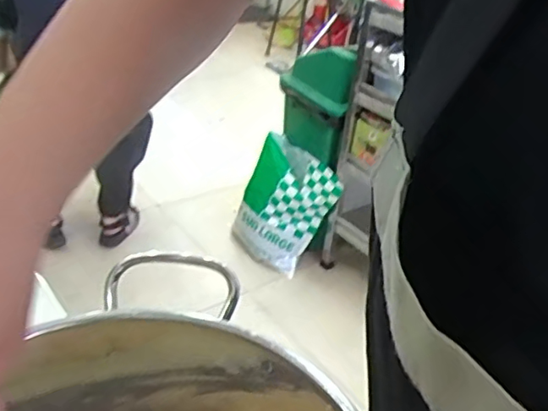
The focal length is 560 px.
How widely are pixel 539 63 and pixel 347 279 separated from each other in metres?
1.779

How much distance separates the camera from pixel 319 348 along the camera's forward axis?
1.674 metres

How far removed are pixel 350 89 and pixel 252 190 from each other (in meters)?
0.490

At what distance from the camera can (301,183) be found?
5.996 ft

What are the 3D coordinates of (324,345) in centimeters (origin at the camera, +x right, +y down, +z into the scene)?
(15.2, 42.2, 168.4)

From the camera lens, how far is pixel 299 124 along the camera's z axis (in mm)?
1839

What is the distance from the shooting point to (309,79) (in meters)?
1.677

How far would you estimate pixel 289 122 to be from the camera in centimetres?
186.1

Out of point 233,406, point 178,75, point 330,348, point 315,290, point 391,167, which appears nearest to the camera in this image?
point 391,167

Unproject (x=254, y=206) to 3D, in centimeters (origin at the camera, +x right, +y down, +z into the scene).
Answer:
(-6.7, 0.4, 190.6)

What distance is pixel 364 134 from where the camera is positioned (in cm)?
164.0

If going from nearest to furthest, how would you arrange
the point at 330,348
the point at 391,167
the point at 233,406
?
the point at 391,167
the point at 233,406
the point at 330,348

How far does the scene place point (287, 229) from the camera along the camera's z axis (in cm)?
186.1

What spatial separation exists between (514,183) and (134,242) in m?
1.926

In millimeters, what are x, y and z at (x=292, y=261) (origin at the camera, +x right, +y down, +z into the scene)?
(62, 192, 1906)

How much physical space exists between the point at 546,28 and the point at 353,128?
153.4 cm

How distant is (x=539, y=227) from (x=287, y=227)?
1.715 metres

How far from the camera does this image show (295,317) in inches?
68.97

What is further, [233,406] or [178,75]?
[233,406]

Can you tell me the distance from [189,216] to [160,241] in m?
0.192

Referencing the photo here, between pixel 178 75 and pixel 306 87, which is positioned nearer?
pixel 178 75

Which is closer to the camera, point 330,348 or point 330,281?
point 330,348

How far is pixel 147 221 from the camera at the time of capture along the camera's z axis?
6.627ft
